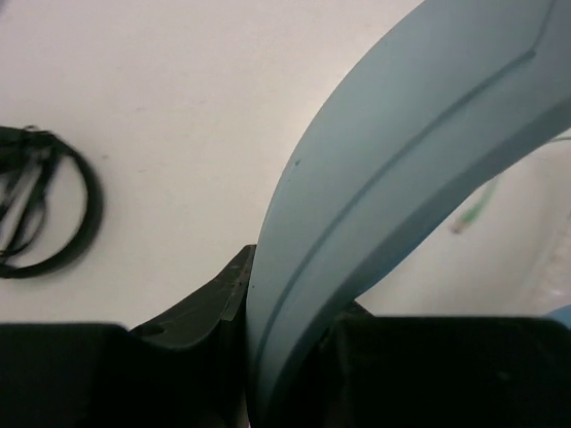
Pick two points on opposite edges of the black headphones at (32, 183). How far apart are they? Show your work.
Real size ~ 16.1 cm
Edge pixels: (32, 128), (32, 277)
Size in the image = 277 - 128 = 149 px
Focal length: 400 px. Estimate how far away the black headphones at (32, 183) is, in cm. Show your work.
Distance from the camera = focal length * real size / size in the image = 400 * 16.1 / 149 = 43.2 cm
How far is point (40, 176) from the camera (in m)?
0.459
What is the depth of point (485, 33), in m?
0.065
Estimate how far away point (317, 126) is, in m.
0.091
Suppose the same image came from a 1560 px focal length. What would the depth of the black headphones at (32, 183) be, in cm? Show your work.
Distance from the camera = focal length * real size / size in the image = 1560 * 16.1 / 149 = 168.6 cm
